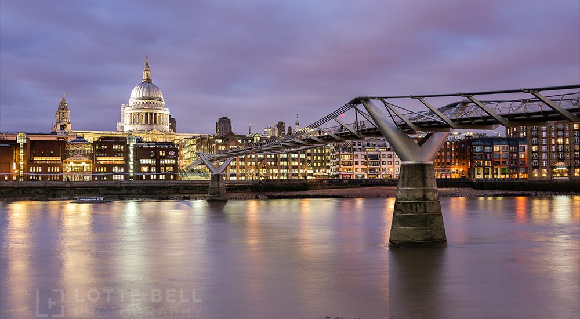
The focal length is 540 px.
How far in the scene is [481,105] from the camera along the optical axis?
2891cm

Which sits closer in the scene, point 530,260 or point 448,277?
point 448,277

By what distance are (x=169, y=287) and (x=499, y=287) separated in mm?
16091

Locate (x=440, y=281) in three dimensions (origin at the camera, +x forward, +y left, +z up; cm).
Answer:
(2756, -771, -623)

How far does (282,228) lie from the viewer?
55500 millimetres

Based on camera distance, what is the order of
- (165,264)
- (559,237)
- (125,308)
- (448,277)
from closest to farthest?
(125,308) → (448,277) → (165,264) → (559,237)

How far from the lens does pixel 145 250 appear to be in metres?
40.6

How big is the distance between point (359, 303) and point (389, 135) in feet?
42.7

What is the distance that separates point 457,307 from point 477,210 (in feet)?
198

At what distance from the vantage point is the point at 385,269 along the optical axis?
1189 inches

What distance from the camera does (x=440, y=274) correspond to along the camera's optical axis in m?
28.6

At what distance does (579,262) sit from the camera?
3344 centimetres

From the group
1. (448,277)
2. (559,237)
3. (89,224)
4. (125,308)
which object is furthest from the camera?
(89,224)

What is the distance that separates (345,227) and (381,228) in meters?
3.83

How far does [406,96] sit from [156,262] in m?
19.1

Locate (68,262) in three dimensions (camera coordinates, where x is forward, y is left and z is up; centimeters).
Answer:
(3522, 1452, -674)

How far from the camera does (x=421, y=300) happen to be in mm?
23688

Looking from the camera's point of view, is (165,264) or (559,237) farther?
(559,237)

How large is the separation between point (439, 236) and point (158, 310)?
62.5 ft

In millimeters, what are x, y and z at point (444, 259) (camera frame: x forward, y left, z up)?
(32531, -9347, -6050)

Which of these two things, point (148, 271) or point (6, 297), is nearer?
point (6, 297)

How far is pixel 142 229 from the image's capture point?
54.6 metres

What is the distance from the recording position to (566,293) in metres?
24.6
